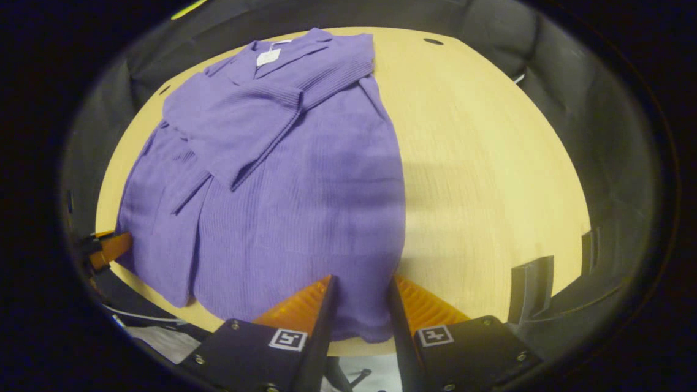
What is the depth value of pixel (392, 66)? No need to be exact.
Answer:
9in.
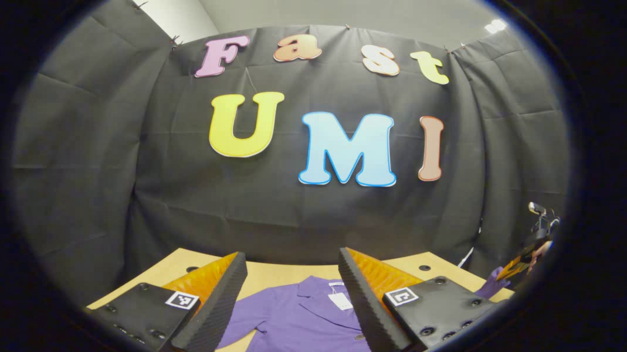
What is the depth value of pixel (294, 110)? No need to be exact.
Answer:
31in.
